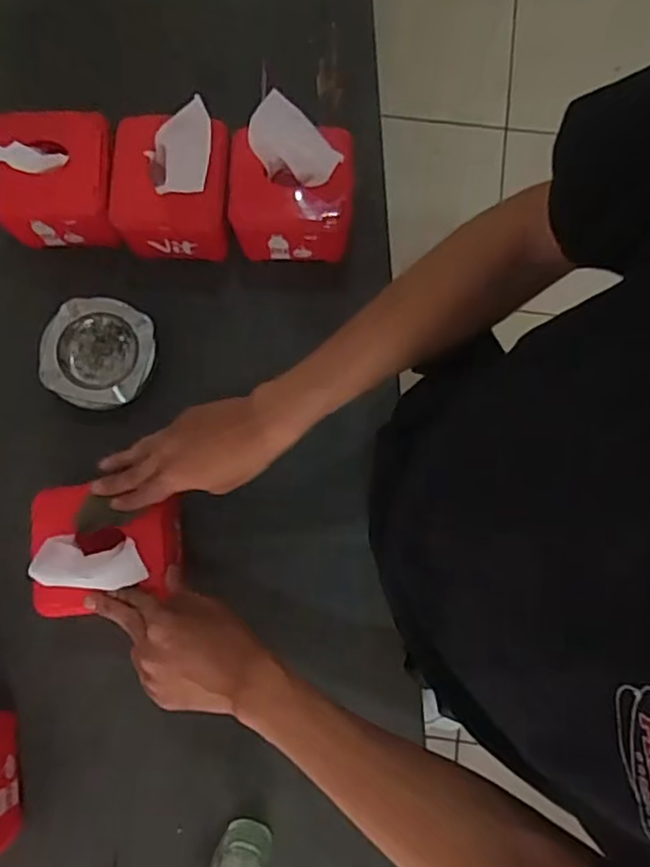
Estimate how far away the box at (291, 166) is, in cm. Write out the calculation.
Endpoints: (275, 89), (275, 261)
Actual span ≈ 18.4 cm
Span in the image = 261 − 89 = 172 px
Focal length ≈ 630 px
Distance from the camera = focal length × actual span ÷ span in the image = 630 × 18.4 ÷ 172 = 67.4 cm
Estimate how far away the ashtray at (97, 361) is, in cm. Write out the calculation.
Endpoints: (38, 354), (156, 354)
Actual span ≈ 12.8 cm
Span in the image = 156 − 38 = 118 px
Distance from the camera = focal length × actual span ÷ span in the image = 630 × 12.8 ÷ 118 = 68.3 cm
